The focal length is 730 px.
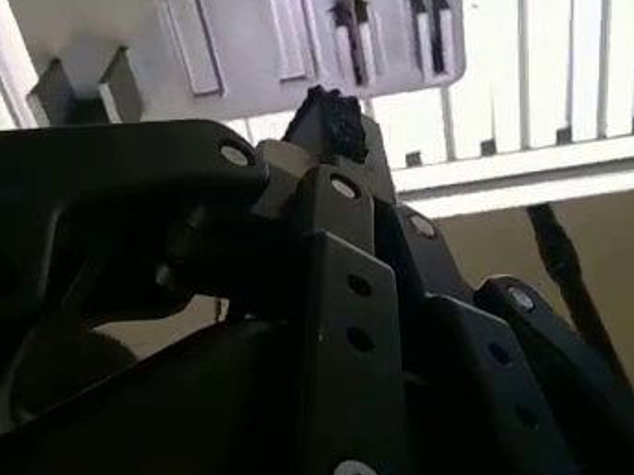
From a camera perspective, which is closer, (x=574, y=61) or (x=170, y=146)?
(x=170, y=146)

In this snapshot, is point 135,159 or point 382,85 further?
point 382,85

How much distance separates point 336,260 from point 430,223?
3.8 cm

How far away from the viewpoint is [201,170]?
0.330 ft

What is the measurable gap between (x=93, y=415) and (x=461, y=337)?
1.81 inches

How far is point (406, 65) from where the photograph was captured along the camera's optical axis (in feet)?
1.128

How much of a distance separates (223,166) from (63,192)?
0.026m

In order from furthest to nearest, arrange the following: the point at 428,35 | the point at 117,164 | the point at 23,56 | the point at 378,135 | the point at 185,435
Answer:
the point at 23,56
the point at 428,35
the point at 378,135
the point at 117,164
the point at 185,435

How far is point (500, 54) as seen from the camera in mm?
351

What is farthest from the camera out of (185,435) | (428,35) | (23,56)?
(23,56)

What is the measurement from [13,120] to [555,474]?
357 mm

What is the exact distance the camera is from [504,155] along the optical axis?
1.265 ft

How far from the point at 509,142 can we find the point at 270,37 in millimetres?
140

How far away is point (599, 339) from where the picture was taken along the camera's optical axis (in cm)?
64.5

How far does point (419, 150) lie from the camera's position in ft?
1.263

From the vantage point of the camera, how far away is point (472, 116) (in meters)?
0.373

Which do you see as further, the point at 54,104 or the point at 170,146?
the point at 54,104

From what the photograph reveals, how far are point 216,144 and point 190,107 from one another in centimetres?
25.8

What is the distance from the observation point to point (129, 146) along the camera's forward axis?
0.319 ft

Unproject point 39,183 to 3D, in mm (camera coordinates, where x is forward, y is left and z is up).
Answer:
(83, 32, 6)

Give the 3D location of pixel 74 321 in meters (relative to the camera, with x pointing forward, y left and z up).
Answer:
(0.092, 0.030, -0.010)

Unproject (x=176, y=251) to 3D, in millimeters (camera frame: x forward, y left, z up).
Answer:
(105, 20, -2)

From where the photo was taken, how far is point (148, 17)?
33.0cm
